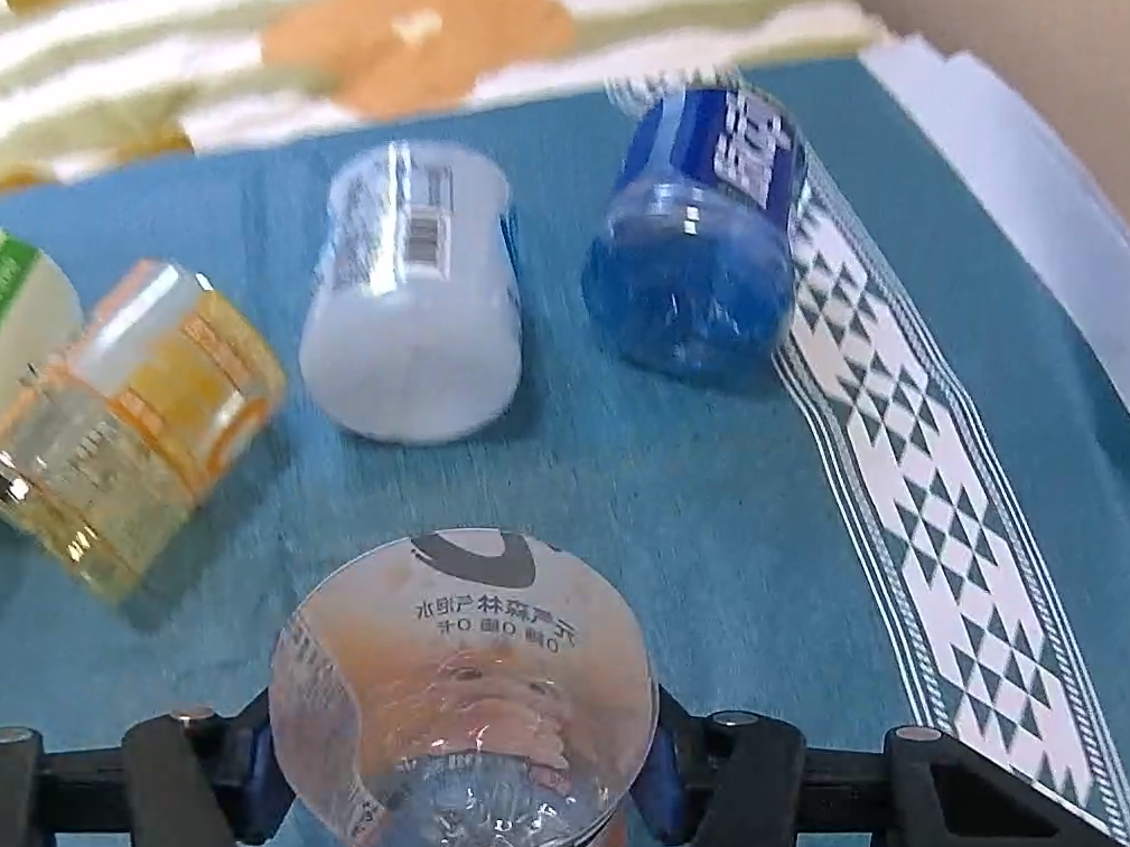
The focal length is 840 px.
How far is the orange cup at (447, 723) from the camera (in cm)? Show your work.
Actual size ≈ 5.5 cm
Edge pixels: (274, 733), (656, 713)
Apparent size = sqrt((656 - 274)^2 + (733 - 713)^2) = 383 px
Depth = focal length * actual size / apparent size = 840 * 5.5 / 383 = 12.1 cm
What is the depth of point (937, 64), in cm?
33.8
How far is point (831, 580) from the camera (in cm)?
22.7
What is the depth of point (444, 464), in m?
0.246
